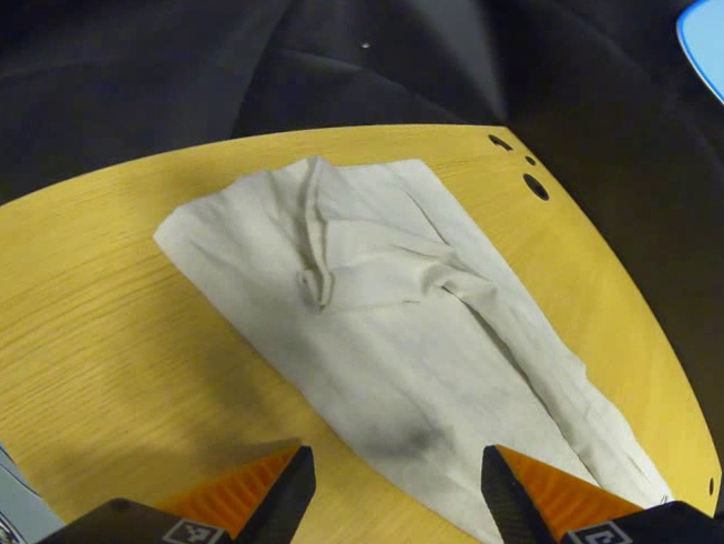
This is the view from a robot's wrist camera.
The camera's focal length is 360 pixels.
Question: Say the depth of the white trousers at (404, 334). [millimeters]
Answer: Roughly 198 mm from the viewpoint.

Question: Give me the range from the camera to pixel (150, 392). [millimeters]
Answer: It's roughly 120 mm from the lens.

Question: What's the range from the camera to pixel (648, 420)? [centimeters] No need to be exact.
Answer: I'd say 30 cm.

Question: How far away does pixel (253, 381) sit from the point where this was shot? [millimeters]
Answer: Looks like 145 mm.

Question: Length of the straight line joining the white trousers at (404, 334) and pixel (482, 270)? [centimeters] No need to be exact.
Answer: Estimated: 11 cm.

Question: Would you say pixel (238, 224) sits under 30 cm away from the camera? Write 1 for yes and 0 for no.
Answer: 1

